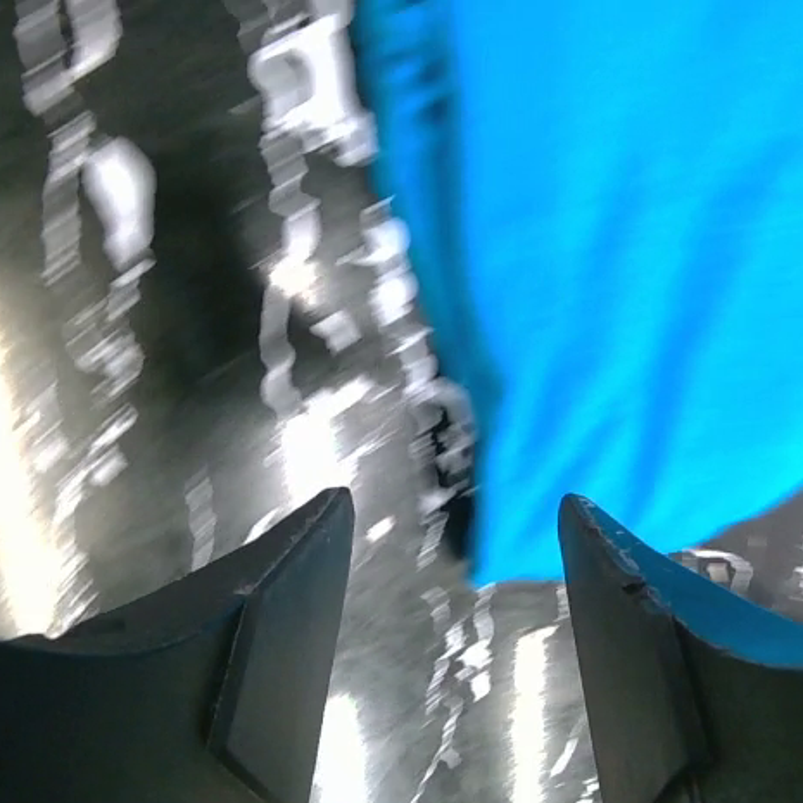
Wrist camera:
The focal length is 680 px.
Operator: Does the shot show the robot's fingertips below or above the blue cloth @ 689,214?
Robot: Below.
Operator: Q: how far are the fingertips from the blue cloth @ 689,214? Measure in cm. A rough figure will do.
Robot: 12 centimetres.
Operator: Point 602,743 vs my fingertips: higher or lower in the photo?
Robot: Lower.
